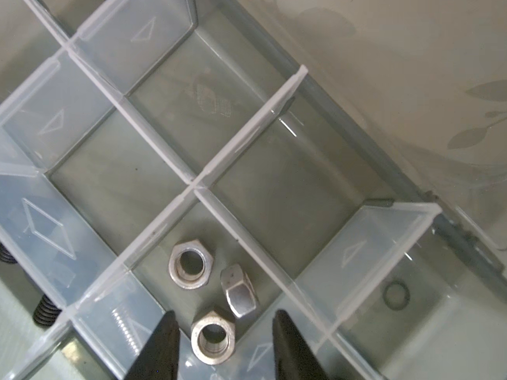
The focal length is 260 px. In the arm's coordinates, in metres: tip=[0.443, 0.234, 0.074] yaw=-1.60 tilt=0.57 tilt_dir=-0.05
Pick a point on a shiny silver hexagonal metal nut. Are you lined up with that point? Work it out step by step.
Shiny silver hexagonal metal nut: at (213, 329)
Going straight down, the gripper lands at: (222, 290)
Error right in the image ≈ -0.005 m
Error up in the image ≈ -0.024 m
Image right, in the arm's axes = (cos(yaw), sin(yaw)) = (cos(-1.60), sin(-1.60)) = (-0.029, -1.000)
Image up, in the arm's axes = (-sin(yaw), cos(yaw)) = (1.000, -0.029)
Move = error right × image right + error up × image up = -0.005 × (-0.029, -1.000) + (-0.024) × (1.000, -0.029) = (-0.024, 0.006) m
Goal = tip + move = (0.443, 0.234) + (-0.024, 0.006) = (0.419, 0.240) m
Distance to move = √((-0.024)² + 0.006²) = 0.025 m
Lined up (within 0.02 m)? 0.025 ≥ 0.02, so no
